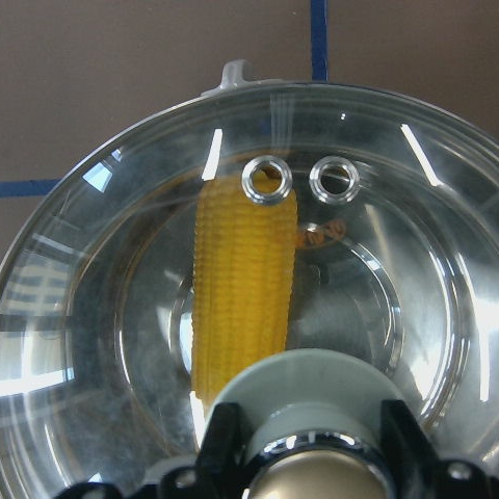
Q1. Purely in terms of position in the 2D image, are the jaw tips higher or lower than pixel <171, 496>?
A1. higher

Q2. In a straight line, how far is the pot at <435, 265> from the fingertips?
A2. 0.129 meters

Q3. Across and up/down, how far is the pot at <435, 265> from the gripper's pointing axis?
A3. right: 0.073 meters / up: 0.041 meters

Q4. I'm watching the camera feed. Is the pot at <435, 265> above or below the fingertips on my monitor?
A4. above

